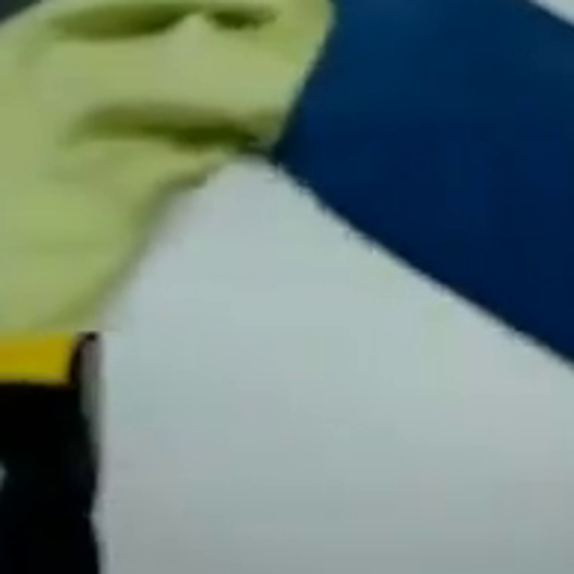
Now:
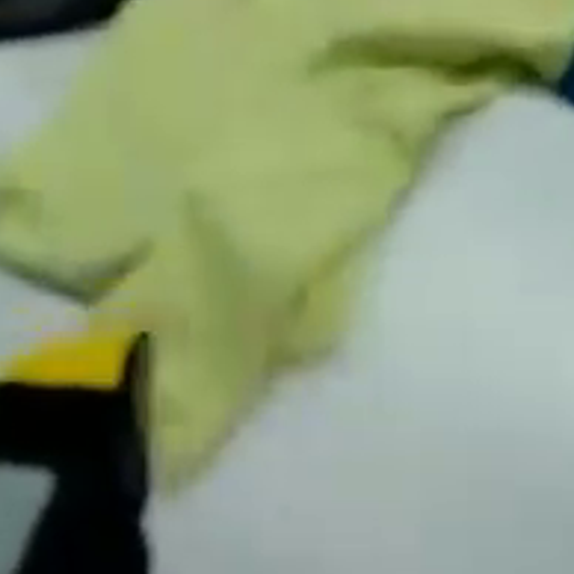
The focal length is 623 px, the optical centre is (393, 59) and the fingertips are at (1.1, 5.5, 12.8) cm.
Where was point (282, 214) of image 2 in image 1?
[30, 282]
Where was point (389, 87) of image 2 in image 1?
[129, 157]
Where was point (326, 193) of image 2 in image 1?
[66, 263]
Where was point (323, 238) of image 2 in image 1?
[59, 308]
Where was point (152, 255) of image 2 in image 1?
out of view
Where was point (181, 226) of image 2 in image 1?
out of view
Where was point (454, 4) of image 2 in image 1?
[190, 74]
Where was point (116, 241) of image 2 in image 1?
out of view
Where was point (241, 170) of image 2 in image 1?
[5, 236]
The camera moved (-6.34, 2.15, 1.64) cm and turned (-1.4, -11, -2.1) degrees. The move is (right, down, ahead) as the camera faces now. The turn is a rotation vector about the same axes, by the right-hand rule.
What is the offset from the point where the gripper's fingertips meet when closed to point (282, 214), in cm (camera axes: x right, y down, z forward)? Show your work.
Match in image 1: (30, 282)
Lens distortion: too large to triangulate
Estimated depth ~ 21.5 cm
Right of the camera ~ -3.9 cm
Down from the camera ~ 5.5 cm
Offset = (right, down, depth) - fingertips = (-3.9, 5.5, 21.5) - (1.1, 5.5, 12.8) = (-5.0, 0.0, 8.7) cm
Would closing now pinch that exact spot? no
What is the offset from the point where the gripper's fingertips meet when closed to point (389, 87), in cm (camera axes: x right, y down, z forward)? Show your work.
Match in image 1: (129, 157)
Lens distortion: too large to triangulate
Estimated depth ~ 25.2 cm
Right of the camera = (x - centre x) * depth / focal length = (389 - 393) * 25.2 / 623 = -0.2 cm
Down from the camera = (y - centre y) * depth / focal length = (87 - 59) * 25.2 / 623 = 1.1 cm
Offset = (right, down, depth) - fingertips = (-0.2, 1.1, 25.2) - (1.1, 5.5, 12.8) = (-1.3, -4.4, 12.4) cm
Would closing now pinch that exact spot? no
